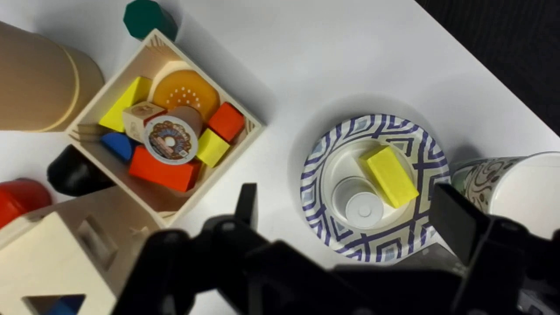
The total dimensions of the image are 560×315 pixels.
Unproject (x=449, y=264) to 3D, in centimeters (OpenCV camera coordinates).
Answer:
(16.8, 10.7, 32.4)

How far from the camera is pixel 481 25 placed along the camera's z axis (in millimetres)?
1072

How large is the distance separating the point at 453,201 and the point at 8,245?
0.267 m

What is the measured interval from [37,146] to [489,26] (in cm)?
127.3

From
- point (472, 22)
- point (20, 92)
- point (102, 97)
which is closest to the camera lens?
point (20, 92)

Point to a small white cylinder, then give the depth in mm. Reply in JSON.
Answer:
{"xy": [364, 210], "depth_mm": 311}

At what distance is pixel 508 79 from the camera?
1.084m

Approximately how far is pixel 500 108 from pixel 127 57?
0.406 meters

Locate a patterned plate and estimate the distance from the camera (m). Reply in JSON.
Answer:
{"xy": [311, 192], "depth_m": 0.320}

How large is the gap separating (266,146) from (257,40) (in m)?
0.114

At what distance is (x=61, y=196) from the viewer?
346mm

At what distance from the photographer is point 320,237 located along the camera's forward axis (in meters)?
0.325

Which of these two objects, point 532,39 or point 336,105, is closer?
point 336,105

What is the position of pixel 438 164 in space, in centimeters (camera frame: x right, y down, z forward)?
(15.4, 0.5, 32.0)

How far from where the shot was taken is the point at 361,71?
0.345m

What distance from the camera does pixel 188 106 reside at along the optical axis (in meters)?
0.327

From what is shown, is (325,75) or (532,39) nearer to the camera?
(325,75)

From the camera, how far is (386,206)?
344 mm

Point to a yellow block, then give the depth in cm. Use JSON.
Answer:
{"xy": [391, 177], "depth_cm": 32.1}

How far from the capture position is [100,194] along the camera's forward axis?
29.3 cm
